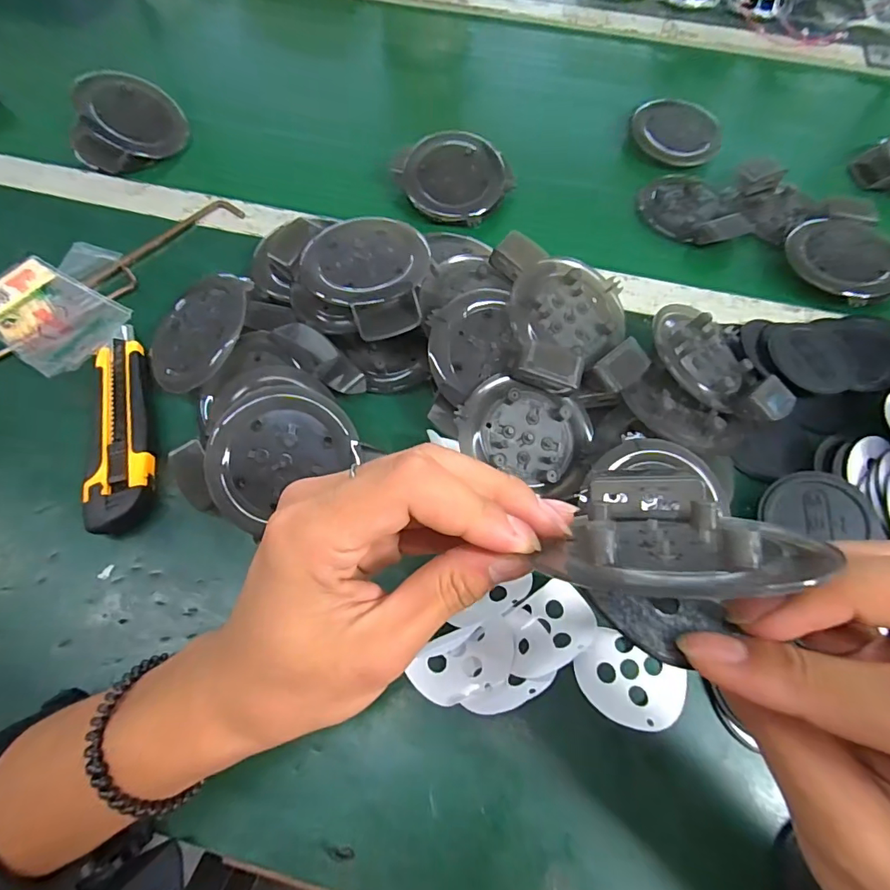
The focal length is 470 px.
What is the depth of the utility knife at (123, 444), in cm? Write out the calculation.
Opposite edges: (126, 326), (117, 536)
Actual span parallel to the image plane ≈ 14.1 cm
Apparent span = sqrt((126 - 117)^2 + (536 - 326)^2) = 210 px
Depth = focal length * actual span / apparent span = 470 * 14.1 / 210 = 31.6 cm
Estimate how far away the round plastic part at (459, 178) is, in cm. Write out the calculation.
Opposite edges: (395, 178), (512, 178)
Actual span parallel to the image plane ≈ 10.7 cm
Apparent span = 512 - 395 = 117 px
Depth = focal length * actual span / apparent span = 470 * 10.7 / 117 = 43.0 cm
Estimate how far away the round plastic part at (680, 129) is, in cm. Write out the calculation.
Opposite edges: (629, 133), (721, 133)
Actual span parallel to the image plane ≈ 9.3 cm
Apparent span = 721 - 629 = 92 px
Depth = focal length * actual span / apparent span = 470 * 9.3 / 92 = 47.5 cm
